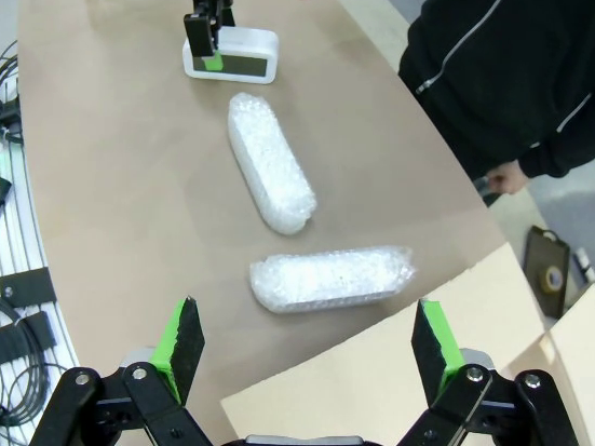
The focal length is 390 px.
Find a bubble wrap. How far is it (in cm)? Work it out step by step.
Position in the image: (282, 192)
Opposite edges: (234, 97), (300, 230)
Size in pixels = sqrt((300 - 234)^2 + (230 - 97)^2) = 148 px
Actual size: about 17.9 cm
Depth = focal length * actual size / size in pixels = 390 * 17.9 / 148 = 47.2 cm
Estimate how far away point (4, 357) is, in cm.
48.3
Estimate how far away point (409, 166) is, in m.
0.550
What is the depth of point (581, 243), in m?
1.557
